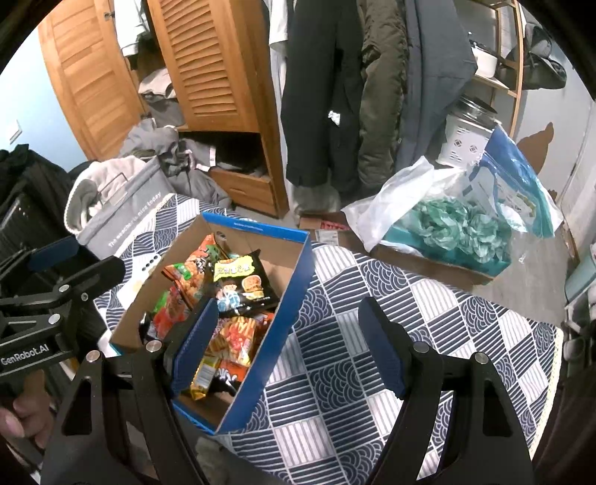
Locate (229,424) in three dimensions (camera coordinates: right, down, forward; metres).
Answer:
(-0.069, 0.214, 0.200)

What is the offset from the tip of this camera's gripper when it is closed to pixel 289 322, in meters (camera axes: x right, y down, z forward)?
(0.001, 0.088, 0.209)

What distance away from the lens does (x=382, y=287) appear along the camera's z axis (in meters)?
0.369

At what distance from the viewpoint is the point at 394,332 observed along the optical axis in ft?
0.264

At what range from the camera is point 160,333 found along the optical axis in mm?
260

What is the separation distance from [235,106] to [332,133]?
0.345 m

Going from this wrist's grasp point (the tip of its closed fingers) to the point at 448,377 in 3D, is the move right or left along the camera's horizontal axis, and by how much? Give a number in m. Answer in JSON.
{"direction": "right", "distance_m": 0.057}

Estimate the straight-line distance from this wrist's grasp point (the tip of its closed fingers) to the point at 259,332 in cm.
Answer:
17.0

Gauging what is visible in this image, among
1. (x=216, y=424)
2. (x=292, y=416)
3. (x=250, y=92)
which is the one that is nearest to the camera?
(x=216, y=424)

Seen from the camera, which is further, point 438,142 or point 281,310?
point 438,142

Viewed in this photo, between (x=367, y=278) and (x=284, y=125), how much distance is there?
16.98 inches

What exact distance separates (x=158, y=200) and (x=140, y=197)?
2.55 inches

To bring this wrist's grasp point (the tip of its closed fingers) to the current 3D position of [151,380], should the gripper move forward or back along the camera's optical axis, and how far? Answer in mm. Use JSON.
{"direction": "back", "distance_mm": 75}

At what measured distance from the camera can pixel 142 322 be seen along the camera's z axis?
307 millimetres

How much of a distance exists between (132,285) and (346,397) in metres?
0.510

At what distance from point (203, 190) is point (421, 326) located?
92.9cm

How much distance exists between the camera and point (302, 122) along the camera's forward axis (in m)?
0.506

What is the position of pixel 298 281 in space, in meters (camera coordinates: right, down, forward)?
(0.015, 0.059, 0.333)

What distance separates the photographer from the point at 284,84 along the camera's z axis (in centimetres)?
51.3

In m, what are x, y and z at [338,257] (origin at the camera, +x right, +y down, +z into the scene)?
(0.092, 0.030, 0.418)

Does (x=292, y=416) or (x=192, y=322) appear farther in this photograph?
(x=292, y=416)

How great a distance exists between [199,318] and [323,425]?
0.968 feet

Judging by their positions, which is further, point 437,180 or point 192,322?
point 437,180

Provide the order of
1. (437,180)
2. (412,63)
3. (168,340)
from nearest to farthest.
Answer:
(168,340) → (412,63) → (437,180)

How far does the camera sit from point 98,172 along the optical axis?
49.0 cm

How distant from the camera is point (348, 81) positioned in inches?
16.12

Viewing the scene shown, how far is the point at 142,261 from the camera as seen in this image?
1.640 feet
